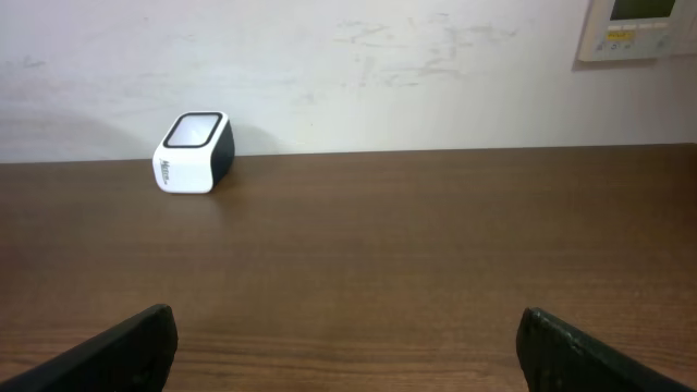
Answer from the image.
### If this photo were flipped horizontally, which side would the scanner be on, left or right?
right

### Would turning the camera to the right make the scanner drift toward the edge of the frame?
yes

